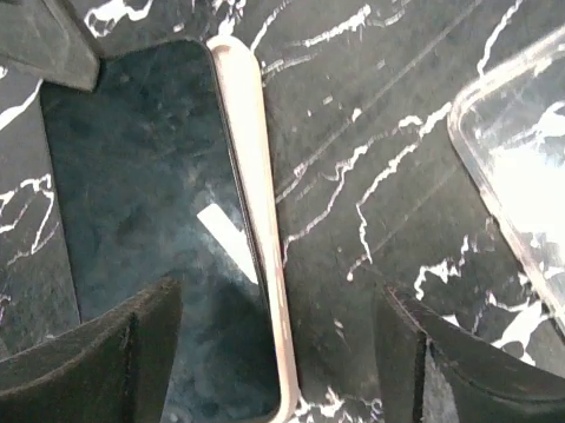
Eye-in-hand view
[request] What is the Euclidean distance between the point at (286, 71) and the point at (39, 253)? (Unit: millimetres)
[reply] That's roughly 145 millimetres.
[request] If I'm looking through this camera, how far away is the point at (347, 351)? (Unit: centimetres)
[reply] Close to 18 centimetres.
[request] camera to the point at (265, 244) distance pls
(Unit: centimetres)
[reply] Somewhere near 19 centimetres.
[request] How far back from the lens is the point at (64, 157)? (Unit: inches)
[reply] Roughly 8 inches.
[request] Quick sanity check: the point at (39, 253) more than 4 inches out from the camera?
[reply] Yep
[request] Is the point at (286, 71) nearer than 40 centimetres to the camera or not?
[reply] Yep
